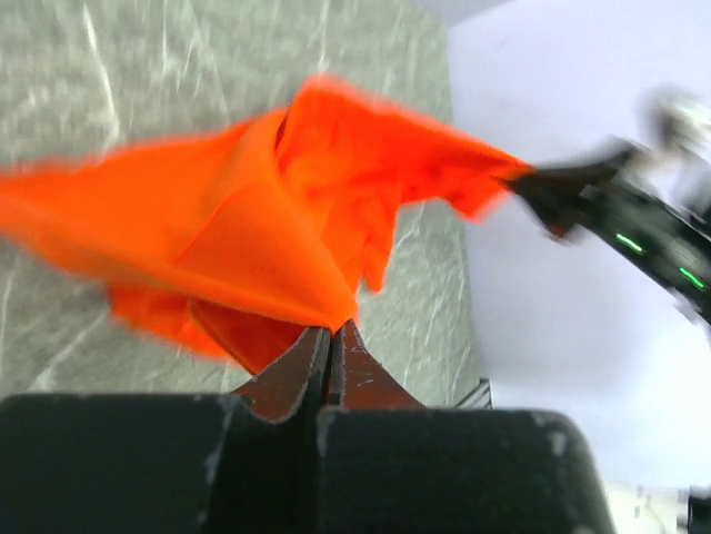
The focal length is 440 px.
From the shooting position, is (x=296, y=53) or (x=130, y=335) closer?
(x=130, y=335)

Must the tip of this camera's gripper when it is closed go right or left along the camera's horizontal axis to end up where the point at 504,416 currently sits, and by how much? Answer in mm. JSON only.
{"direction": "right", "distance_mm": 17}

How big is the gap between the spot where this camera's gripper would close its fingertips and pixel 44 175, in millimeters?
271

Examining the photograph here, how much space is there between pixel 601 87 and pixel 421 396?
579 millimetres

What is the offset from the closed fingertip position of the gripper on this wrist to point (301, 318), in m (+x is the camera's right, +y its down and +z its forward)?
(-0.012, -0.001, -0.003)

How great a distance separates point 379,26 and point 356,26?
0.061 m

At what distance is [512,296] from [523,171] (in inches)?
17.35

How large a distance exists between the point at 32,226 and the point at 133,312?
3.82 inches

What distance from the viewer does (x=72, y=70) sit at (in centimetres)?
32.3

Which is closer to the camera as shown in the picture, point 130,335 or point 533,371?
point 130,335

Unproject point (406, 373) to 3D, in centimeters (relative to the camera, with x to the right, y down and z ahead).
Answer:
(8.0, 15.8, 66.4)

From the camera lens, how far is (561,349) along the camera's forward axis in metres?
0.800

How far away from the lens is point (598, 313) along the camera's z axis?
2.467ft

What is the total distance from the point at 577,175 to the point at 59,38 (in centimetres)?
44.4

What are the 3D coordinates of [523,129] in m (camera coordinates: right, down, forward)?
(0.307, -0.253, 0.780)

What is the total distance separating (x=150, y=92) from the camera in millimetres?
368

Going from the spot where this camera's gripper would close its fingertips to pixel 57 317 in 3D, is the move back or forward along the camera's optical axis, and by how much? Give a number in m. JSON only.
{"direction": "forward", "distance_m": 0.160}

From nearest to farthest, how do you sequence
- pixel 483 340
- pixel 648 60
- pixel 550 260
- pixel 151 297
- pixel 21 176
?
pixel 21 176
pixel 151 297
pixel 648 60
pixel 550 260
pixel 483 340

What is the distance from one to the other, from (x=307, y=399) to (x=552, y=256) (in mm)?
798

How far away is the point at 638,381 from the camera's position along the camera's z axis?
0.731 m

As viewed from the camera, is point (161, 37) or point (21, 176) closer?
point (21, 176)

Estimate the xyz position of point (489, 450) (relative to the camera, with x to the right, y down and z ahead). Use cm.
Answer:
(1.0, 1.3, 3.2)

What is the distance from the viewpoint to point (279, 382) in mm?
86

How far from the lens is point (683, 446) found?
70.6cm

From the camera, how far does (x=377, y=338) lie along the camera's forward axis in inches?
23.94

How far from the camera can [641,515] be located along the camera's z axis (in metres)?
0.470

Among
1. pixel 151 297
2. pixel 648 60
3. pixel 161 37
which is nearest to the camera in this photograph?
pixel 151 297
